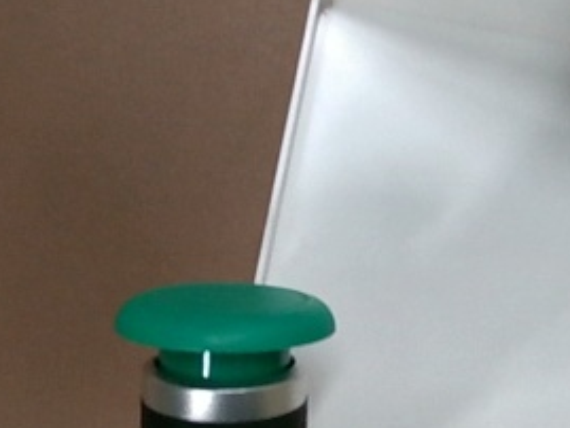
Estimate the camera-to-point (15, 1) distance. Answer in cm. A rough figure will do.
29
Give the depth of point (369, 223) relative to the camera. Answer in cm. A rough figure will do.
23
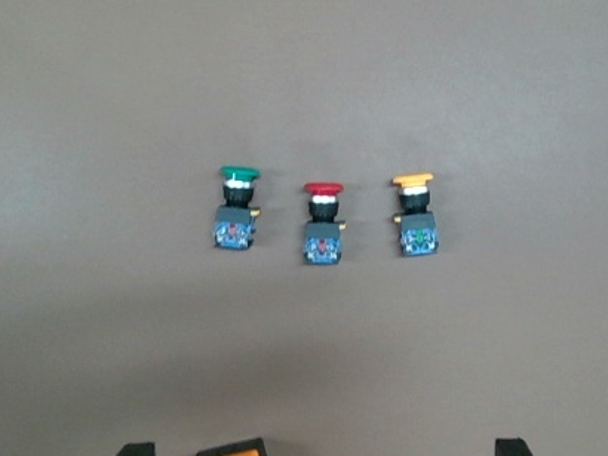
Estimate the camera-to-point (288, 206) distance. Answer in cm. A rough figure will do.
58
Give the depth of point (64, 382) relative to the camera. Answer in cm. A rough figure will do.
61
